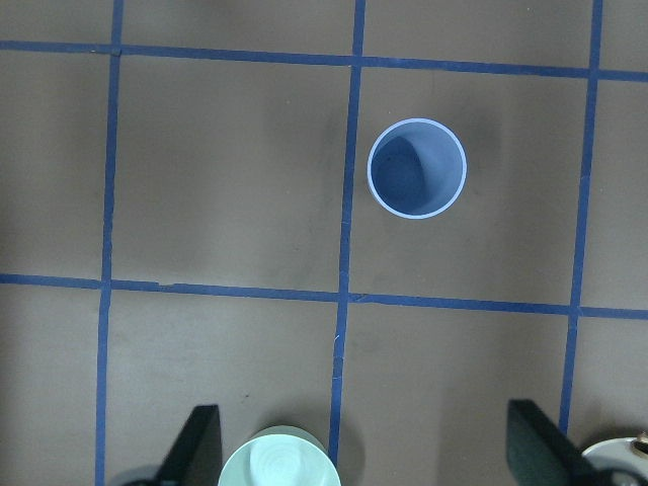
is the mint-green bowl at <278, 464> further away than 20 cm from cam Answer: yes
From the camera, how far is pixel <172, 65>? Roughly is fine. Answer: 47 cm
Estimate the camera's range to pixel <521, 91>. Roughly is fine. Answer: 47 cm
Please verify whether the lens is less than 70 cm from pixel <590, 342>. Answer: yes
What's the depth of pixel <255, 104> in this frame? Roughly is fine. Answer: 47 cm
